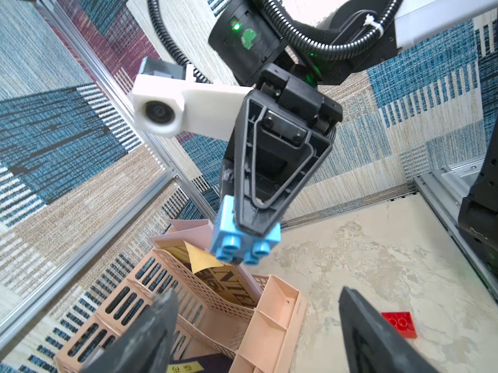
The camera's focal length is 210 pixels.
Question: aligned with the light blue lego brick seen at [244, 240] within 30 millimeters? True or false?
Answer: true

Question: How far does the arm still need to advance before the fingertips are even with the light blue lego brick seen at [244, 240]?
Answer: 26 millimeters ahead.

